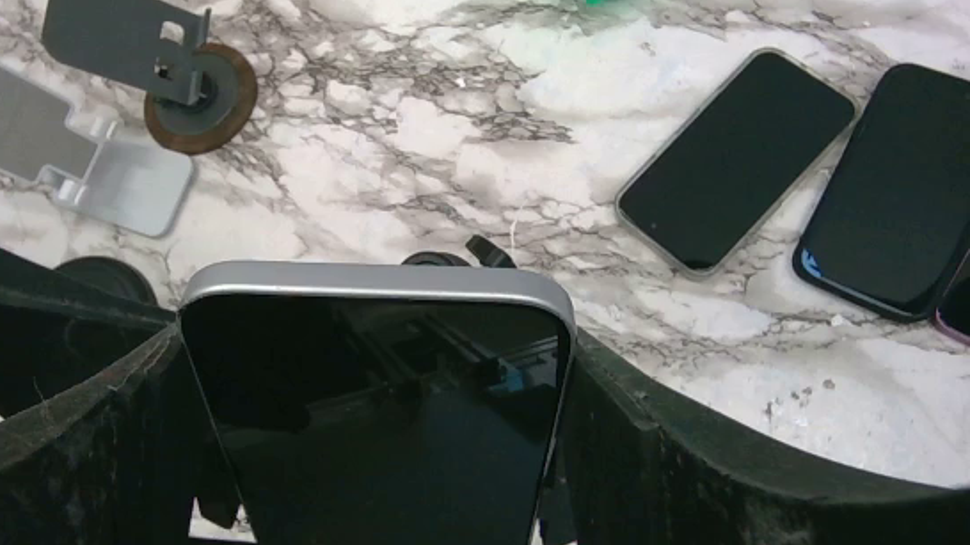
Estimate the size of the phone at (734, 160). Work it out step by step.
Real size ≈ 14.7 cm
Edge pixels: (653, 246), (814, 78)
Size in the image = √((814 - 653)² + (246 - 78)²) = 233 px
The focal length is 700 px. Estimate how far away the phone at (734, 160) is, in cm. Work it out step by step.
Distance = focal length · real size / size in the image = 700 · 14.7 / 233 = 44.2 cm
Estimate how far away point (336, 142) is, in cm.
50.2
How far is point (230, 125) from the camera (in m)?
0.522
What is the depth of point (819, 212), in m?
0.405
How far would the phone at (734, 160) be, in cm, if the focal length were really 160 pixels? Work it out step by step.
Distance = focal length · real size / size in the image = 160 · 14.7 / 233 = 10.1 cm
